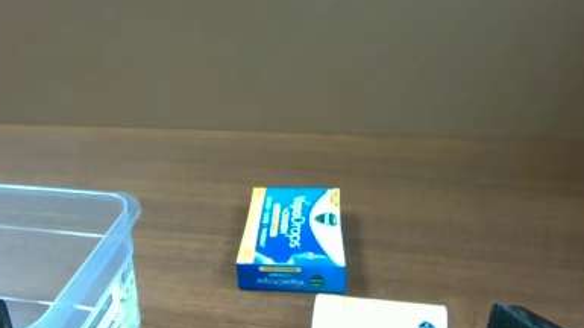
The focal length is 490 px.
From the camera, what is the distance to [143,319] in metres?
0.355

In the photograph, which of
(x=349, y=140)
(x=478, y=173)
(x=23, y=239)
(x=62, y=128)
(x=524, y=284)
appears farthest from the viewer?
(x=62, y=128)

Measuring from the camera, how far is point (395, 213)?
475mm

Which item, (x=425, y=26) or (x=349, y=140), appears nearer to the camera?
(x=425, y=26)

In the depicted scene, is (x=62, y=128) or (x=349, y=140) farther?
(x=62, y=128)

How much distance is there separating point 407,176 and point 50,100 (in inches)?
19.25

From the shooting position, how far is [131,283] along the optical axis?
0.319 meters

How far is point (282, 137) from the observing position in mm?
630

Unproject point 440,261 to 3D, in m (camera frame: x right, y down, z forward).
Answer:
(0.120, 0.079, 0.411)

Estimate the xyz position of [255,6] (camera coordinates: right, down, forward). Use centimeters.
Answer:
(-4.3, -18.4, 56.9)

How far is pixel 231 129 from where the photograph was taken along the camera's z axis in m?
0.653

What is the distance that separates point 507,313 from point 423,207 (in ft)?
1.309

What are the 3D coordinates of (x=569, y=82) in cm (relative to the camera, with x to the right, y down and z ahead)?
(31.4, -9.3, 57.1)

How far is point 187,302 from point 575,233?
0.337 metres

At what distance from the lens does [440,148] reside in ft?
1.954

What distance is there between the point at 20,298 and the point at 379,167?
0.372 m

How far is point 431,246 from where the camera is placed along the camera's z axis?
0.429m

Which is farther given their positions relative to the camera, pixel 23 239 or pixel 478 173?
pixel 478 173

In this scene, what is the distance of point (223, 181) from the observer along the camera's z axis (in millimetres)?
532

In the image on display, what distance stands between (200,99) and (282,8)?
0.529ft

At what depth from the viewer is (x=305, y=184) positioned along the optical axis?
522 millimetres

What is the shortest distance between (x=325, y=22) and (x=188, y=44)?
171mm

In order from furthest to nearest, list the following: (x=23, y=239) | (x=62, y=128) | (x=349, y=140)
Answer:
(x=62, y=128) → (x=349, y=140) → (x=23, y=239)
